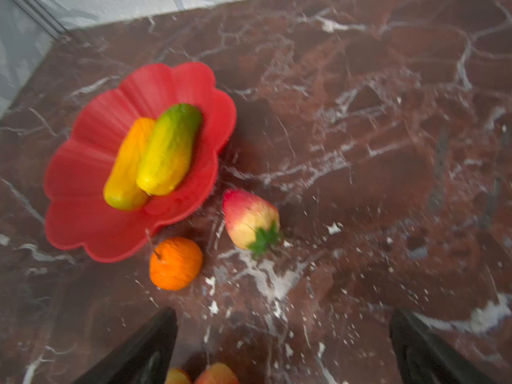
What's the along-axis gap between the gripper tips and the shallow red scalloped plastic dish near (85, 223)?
about 15.4 centimeters

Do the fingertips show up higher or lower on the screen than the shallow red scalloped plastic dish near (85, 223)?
lower

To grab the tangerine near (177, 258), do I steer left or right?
left

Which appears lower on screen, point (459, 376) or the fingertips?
point (459, 376)

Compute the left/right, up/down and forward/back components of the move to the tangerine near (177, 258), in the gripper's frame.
9.8 centimeters left, 5.9 centimeters down and 10.0 centimeters forward

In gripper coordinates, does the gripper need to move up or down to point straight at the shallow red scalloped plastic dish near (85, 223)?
down

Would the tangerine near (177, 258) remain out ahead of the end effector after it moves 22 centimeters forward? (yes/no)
no

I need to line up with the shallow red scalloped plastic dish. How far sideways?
22.8 centimeters left

